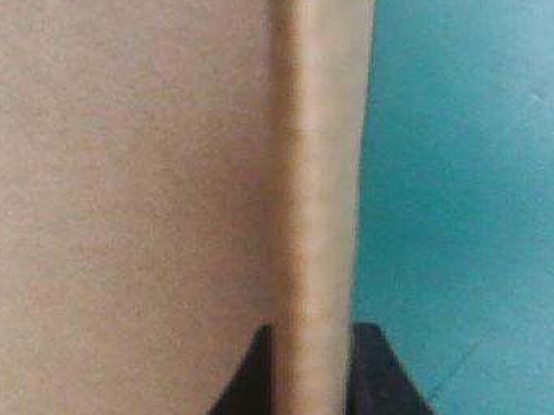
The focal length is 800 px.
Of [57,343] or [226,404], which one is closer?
[226,404]

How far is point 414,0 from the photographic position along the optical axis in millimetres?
147

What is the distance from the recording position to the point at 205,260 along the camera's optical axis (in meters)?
0.16

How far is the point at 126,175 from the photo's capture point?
0.527ft

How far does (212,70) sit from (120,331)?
0.06 meters

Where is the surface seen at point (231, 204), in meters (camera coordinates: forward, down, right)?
(0.159, -0.001, -0.009)

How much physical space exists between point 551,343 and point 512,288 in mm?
14

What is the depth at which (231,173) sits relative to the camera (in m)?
0.16

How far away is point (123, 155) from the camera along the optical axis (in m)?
0.16

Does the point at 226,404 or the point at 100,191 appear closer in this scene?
the point at 226,404

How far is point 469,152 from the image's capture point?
0.503 feet

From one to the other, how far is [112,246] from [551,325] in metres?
0.09

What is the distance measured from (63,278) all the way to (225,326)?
1.39 inches

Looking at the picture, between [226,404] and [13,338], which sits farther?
[13,338]

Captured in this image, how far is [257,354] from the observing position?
108 mm

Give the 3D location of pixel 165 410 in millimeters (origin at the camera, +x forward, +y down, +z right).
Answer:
(175, 44, -24)

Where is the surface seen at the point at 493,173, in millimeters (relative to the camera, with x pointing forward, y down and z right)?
(153, -7, 42)

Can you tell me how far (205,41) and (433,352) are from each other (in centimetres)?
7.8

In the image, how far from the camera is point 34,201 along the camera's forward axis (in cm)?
16.6

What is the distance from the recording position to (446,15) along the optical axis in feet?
0.48

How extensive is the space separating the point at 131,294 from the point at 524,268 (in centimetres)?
8.0
